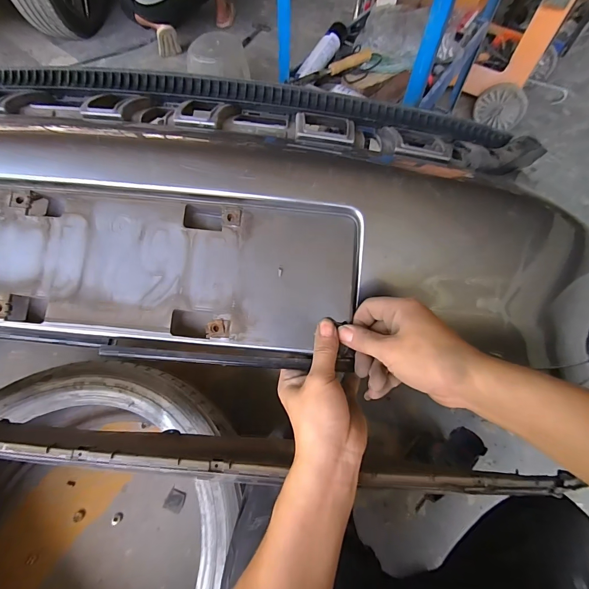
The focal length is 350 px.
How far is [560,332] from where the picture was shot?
0.56 m

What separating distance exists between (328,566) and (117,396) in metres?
0.54

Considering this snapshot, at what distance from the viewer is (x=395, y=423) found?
87.7 centimetres

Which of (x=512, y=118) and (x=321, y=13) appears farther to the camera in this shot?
(x=321, y=13)

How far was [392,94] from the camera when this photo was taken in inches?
35.53

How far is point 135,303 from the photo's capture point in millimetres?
349

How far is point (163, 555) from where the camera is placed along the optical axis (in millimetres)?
736

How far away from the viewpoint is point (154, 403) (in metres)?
0.67

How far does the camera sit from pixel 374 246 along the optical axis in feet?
1.20

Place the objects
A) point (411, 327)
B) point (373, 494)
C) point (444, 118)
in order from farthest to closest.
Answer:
point (373, 494) > point (444, 118) > point (411, 327)

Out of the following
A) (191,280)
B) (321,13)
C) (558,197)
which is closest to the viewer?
(191,280)

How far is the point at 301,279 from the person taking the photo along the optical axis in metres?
0.35

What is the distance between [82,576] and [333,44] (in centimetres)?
137.5

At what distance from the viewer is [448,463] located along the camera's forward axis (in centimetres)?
64.0

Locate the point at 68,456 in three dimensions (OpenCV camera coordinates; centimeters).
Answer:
(-21.1, 15.0, 32.1)

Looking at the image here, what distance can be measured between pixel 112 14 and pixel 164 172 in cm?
227.9

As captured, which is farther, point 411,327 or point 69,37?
point 69,37

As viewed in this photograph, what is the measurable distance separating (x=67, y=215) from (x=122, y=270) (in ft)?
0.28

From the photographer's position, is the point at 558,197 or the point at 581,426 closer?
the point at 581,426

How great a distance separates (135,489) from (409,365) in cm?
78.9

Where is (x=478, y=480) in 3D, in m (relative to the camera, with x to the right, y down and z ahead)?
(0.185, 0.187, 0.356)

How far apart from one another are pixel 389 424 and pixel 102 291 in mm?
762

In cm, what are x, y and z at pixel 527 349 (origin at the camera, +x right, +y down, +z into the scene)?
(32.2, 7.6, 48.5)
